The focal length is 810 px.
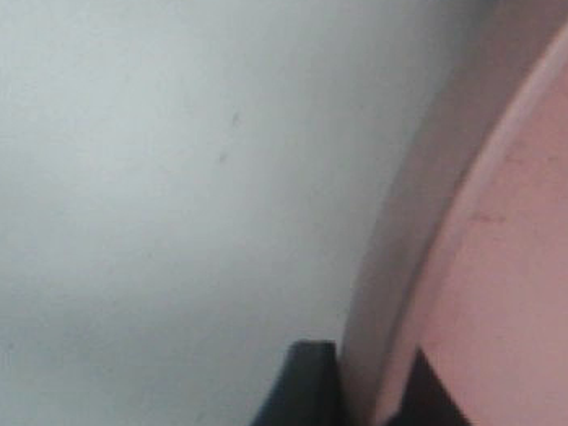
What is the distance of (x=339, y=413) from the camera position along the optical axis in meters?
0.100

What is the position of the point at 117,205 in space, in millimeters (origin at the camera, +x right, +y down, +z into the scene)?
(-39, -2, 197)

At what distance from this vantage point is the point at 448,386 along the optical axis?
0.366ft

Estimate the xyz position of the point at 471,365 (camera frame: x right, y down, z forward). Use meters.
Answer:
(0.026, 0.021, 0.112)

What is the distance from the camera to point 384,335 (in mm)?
88

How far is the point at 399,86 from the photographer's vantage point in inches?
8.53

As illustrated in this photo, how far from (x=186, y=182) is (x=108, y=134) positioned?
22 mm

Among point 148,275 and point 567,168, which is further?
point 148,275

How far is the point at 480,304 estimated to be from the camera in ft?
0.357

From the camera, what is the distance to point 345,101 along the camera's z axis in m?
0.211

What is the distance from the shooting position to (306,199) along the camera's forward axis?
0.216 metres

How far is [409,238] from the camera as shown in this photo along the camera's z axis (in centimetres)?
8.7

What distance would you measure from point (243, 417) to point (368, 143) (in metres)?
0.083

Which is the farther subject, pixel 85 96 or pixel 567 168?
pixel 85 96

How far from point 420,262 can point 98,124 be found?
0.403ft

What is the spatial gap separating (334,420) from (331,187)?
0.124 m

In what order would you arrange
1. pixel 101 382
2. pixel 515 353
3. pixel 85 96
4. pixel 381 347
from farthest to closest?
pixel 101 382 > pixel 85 96 > pixel 515 353 > pixel 381 347

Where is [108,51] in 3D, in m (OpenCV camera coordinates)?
(-0.039, -0.036, 0.185)

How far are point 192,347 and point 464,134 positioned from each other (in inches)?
5.74

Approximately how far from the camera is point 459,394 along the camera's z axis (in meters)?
0.113

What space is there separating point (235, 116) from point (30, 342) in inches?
2.83

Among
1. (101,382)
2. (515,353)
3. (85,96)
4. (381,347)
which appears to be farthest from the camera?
(101,382)

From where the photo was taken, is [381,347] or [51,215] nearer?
[381,347]
